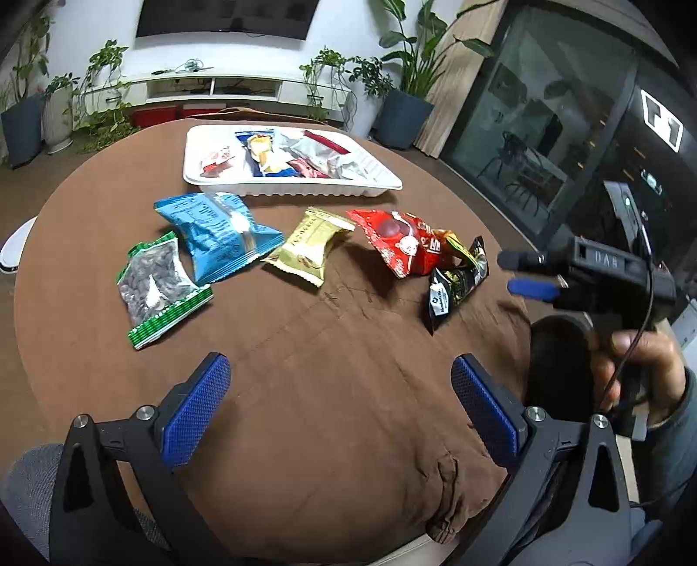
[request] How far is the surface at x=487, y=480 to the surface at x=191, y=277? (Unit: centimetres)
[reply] 32.1 centimetres
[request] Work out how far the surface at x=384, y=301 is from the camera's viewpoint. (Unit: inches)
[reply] 10.8 inches
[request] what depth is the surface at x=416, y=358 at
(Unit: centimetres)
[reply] 23.5 centimetres
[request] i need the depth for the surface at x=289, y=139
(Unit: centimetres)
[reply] 41.3 centimetres
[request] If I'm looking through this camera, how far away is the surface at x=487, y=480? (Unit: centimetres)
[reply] 16.1 centimetres
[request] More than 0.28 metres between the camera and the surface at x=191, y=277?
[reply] no
